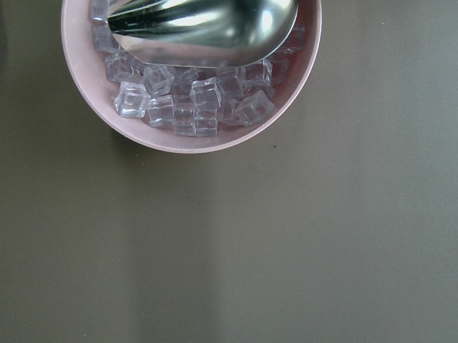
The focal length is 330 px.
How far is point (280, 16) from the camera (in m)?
0.236
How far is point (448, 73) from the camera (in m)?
0.330
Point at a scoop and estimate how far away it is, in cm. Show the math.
Location: (207, 33)
Opposite edges: (113, 33), (288, 33)
Span in pixels = 288 - 113 = 175 px
Physical span ≈ 13.9 cm
Depth = focal length × physical span / span in pixels = 330 × 13.9 / 175 = 26.2 cm
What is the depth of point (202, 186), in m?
0.351
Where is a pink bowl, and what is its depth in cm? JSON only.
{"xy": [84, 62], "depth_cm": 27.2}
